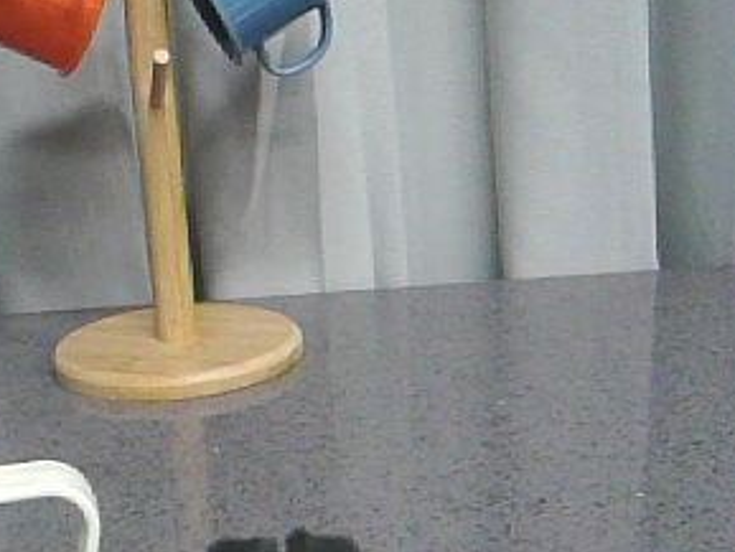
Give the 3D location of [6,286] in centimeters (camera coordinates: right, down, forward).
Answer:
(-22.6, 0.6, 76.9)

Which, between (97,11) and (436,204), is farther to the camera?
(436,204)

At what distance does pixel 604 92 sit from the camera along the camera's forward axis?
756 mm

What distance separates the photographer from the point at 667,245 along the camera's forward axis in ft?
2.63

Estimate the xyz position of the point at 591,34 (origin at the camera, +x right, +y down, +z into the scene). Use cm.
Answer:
(12.9, -14.0, 74.6)

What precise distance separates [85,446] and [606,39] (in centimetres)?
39.2

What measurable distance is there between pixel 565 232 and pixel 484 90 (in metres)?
0.10

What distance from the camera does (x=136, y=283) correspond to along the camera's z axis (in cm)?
77.6

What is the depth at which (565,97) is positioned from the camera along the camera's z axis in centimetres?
75.6

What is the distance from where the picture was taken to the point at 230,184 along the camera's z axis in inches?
29.88

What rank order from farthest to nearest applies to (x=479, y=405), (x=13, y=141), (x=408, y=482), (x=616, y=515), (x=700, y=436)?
(x=13, y=141)
(x=479, y=405)
(x=700, y=436)
(x=408, y=482)
(x=616, y=515)

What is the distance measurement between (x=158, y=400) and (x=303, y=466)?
0.378ft

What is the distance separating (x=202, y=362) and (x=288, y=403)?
0.193 feet

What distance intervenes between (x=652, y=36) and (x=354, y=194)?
19.9 cm

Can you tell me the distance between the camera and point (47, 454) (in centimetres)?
54.8

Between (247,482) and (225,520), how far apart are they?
0.116 ft

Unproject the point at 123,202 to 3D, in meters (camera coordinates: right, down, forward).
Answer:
(-0.149, -0.045, 0.760)

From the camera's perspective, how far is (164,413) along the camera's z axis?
1.935 ft

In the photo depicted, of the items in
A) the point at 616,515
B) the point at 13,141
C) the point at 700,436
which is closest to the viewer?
the point at 616,515

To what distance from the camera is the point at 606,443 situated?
533 millimetres

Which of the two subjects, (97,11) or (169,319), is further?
(169,319)

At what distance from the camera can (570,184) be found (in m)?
0.77

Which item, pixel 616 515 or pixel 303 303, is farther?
pixel 303 303
